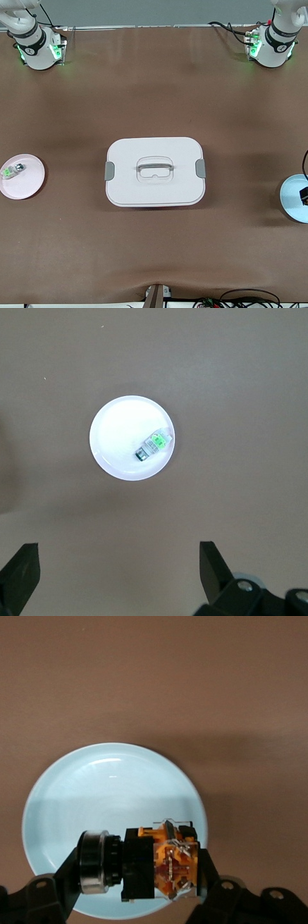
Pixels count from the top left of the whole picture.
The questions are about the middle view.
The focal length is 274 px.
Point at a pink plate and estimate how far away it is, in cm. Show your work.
Pixel: (118, 443)
Edges: (89, 438), (175, 438)
Size in the image = 175 − 89 = 86 px
Real size ≈ 18.5 cm
Distance from the camera = focal length × real size ÷ size in the image = 274 × 18.5 ÷ 86 = 58.9 cm
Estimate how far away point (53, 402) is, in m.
0.601
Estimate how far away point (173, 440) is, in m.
0.592
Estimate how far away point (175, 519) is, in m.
0.628
